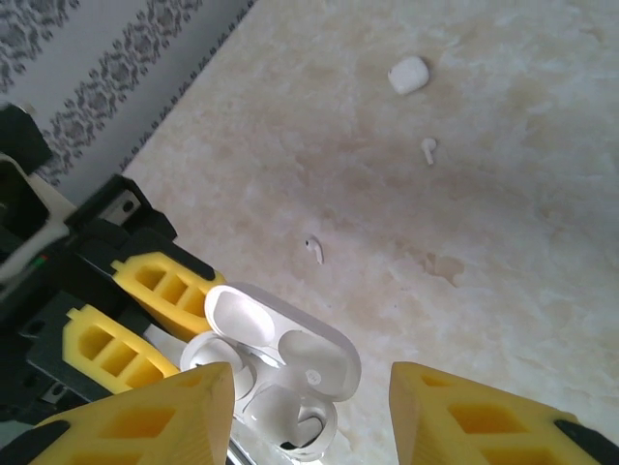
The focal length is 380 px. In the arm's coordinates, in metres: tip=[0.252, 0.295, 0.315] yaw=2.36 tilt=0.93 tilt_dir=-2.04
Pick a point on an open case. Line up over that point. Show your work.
Open case: at (291, 354)
Going straight down, the gripper lands at: (353, 385)
Error right in the picture ≈ -0.020 m
Error up in the picture ≈ 0.011 m
Picture right, in the arm's axes = (cos(yaw), sin(yaw)) = (cos(2.36), sin(2.36)) = (-0.710, 0.704)
Picture up, in the arm's axes = (-sin(yaw), cos(yaw)) = (-0.704, -0.710)
Move = error right · picture right + error up · picture up = -0.020 · (-0.710, 0.704) + 0.011 · (-0.704, -0.710) = (0.006, -0.022) m
Target = tip + move = (0.252, 0.295) + (0.006, -0.022) = (0.258, 0.273) m
Distance to move = √(0.006² + (-0.022)²) = 0.023 m
Lined up to begin with (within 0.02 m)? 0.023 ≥ 0.02, so no
